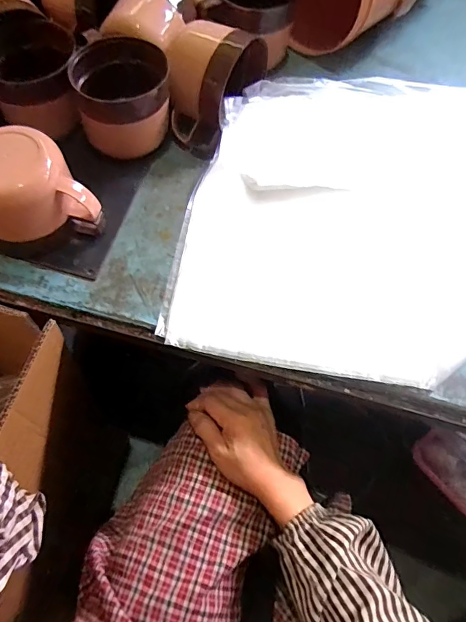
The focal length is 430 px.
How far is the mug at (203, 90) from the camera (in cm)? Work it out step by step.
Edges: (205, 20), (205, 157)
True span ≈ 16.5 cm
Span in the image = 157 − 20 = 137 px
Distance = focal length × true span / span in the image = 430 × 16.5 / 137 = 51.8 cm
